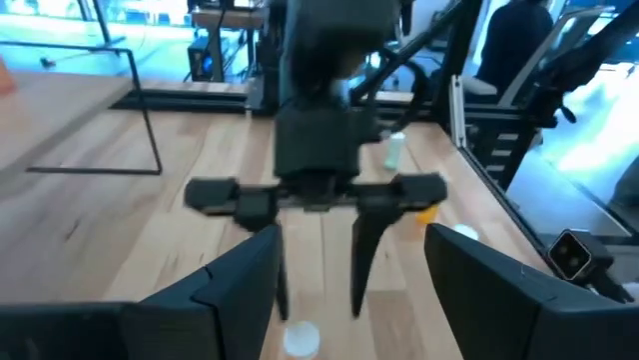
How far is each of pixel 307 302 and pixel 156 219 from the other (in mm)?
226

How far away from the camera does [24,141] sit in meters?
0.266

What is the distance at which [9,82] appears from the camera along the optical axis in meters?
0.351

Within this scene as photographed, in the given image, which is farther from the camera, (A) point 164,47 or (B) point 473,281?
(A) point 164,47

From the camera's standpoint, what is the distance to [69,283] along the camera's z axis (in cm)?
32.6

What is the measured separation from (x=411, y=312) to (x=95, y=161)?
1.678ft

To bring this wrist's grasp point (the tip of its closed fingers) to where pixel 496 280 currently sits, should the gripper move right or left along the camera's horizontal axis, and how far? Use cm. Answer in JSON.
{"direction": "right", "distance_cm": 2.7}

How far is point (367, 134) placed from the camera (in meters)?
0.186

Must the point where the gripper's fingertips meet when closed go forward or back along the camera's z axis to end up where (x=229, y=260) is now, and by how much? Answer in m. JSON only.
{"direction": "back", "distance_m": 0.032}

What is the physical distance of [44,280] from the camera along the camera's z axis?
327 mm

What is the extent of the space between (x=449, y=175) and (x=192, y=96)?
567 mm

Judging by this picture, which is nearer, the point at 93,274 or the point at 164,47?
the point at 93,274

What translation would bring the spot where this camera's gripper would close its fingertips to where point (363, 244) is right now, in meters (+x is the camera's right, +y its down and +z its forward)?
(0.019, 0.024, 0.120)

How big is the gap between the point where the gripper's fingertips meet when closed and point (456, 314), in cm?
3.9

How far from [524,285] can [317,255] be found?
0.329 m

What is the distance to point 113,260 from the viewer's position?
353mm

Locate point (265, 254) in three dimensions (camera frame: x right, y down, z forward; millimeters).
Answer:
(-15, 19, 85)

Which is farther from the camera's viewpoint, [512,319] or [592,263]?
[592,263]

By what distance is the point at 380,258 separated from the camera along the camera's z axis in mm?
386

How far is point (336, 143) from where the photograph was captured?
0.187m

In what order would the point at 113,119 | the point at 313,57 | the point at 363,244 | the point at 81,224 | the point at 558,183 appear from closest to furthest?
the point at 313,57
the point at 363,244
the point at 81,224
the point at 113,119
the point at 558,183

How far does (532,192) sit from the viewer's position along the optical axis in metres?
2.203

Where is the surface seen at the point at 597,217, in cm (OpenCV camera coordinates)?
(173.4, 21.5, 201.8)

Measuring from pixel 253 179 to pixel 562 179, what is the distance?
2.655m

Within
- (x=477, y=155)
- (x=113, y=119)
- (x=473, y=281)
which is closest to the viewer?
(x=473, y=281)

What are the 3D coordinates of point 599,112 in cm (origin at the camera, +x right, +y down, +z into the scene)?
(309.5, -79.1, 357.6)

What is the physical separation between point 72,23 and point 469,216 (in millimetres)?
4993
